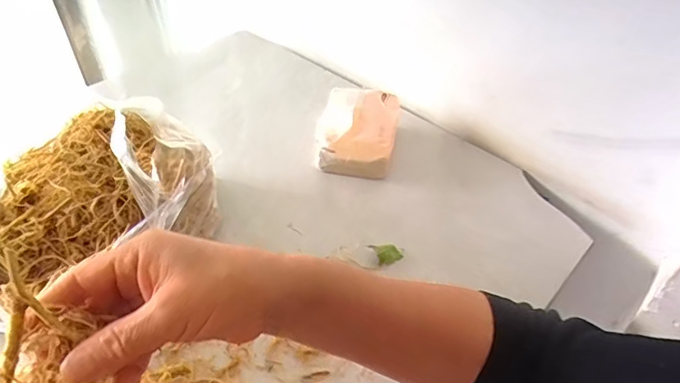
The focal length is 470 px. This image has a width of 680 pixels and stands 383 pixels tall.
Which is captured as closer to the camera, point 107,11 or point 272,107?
point 272,107

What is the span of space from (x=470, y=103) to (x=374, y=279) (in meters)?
0.48

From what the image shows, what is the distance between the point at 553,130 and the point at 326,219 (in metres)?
0.29

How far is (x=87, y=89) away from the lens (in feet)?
4.69

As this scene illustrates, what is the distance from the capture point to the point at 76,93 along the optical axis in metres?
1.44

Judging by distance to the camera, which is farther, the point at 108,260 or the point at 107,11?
the point at 107,11

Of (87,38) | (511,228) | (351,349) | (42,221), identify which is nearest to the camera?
(351,349)

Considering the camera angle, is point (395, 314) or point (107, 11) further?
point (107, 11)

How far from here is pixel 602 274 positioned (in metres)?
0.60

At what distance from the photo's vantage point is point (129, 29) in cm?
126.0

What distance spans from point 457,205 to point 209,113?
0.38 m

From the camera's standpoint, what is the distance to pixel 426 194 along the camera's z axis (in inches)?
22.78

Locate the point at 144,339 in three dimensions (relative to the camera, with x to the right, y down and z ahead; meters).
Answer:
(-0.101, 0.076, 0.242)

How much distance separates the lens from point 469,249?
0.53 metres

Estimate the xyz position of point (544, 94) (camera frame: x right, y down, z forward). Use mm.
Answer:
(230, -110, 529)

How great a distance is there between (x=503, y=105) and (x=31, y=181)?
0.56 meters

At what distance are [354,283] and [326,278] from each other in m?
0.02

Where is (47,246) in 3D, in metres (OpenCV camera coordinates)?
(-0.265, 0.050, 0.426)

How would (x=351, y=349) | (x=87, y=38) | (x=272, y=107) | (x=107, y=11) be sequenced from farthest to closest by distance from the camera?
(x=87, y=38), (x=107, y=11), (x=272, y=107), (x=351, y=349)

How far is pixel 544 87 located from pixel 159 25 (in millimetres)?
1043

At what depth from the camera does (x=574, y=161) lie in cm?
56.3

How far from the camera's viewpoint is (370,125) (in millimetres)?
573

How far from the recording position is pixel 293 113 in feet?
2.29
